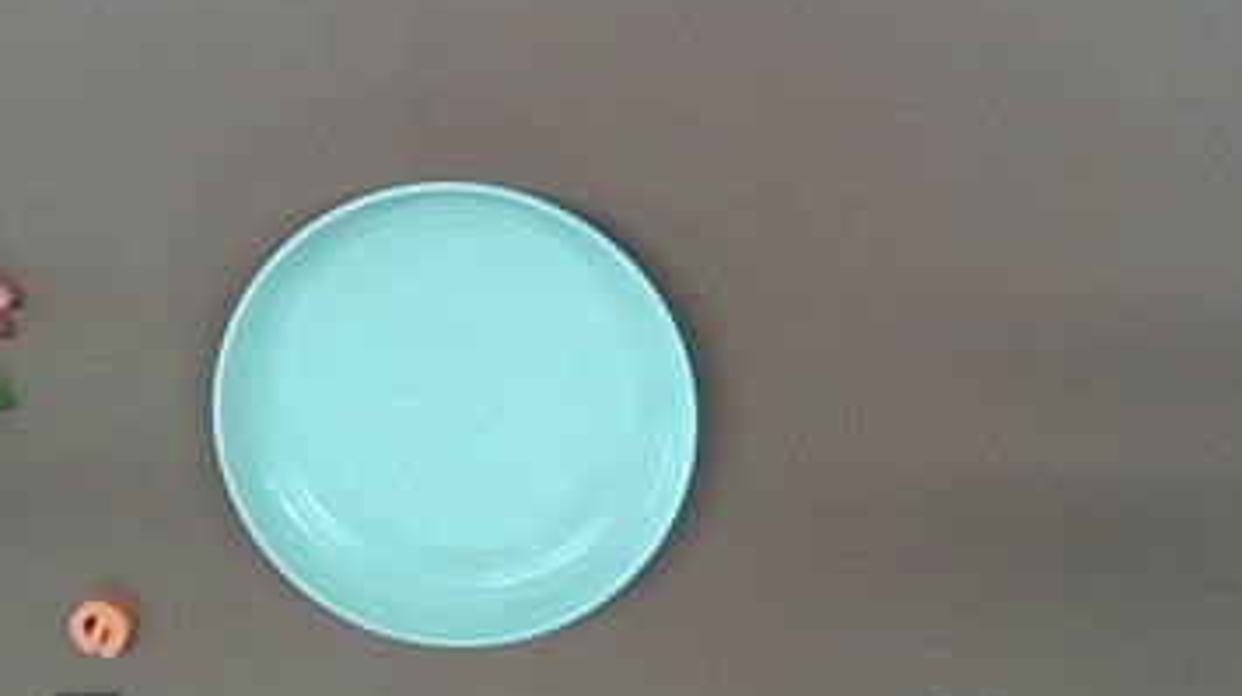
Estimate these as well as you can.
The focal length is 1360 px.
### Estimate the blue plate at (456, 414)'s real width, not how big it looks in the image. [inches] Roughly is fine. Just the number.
8

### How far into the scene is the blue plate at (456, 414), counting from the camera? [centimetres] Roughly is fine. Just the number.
58

